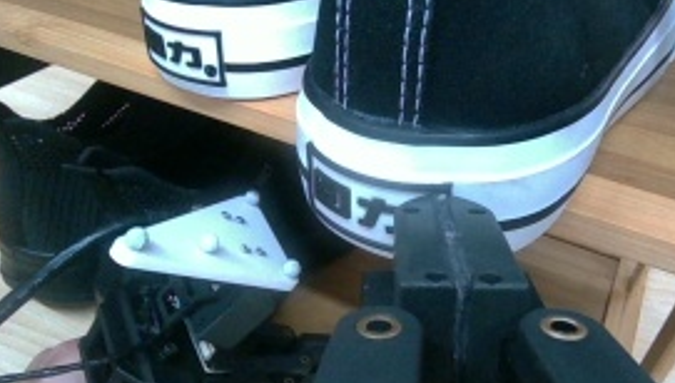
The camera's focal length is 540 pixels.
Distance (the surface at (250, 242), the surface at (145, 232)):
49mm
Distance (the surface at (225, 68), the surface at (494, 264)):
130mm
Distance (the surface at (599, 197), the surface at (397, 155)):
59mm
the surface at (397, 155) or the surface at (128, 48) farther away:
the surface at (128, 48)
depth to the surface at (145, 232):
172mm
